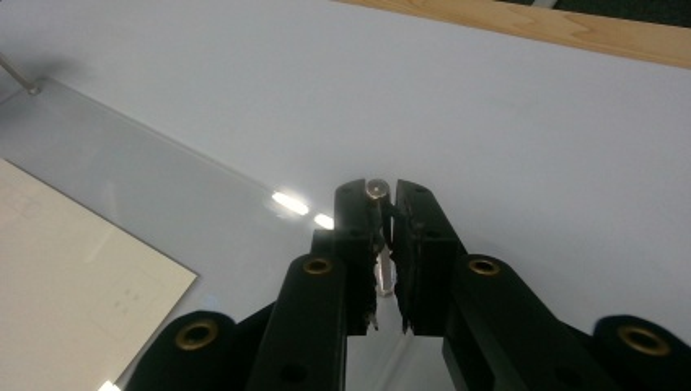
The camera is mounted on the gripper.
The distance between the lens and the spot at pixel column 481, row 48 is 22.2cm.
The depth at the spot at pixel column 245, row 256 is 16.2cm.
Between the spot at pixel column 506, row 245 and the spot at pixel column 116, row 225, the more distant from the lens is the spot at pixel column 116, row 225.
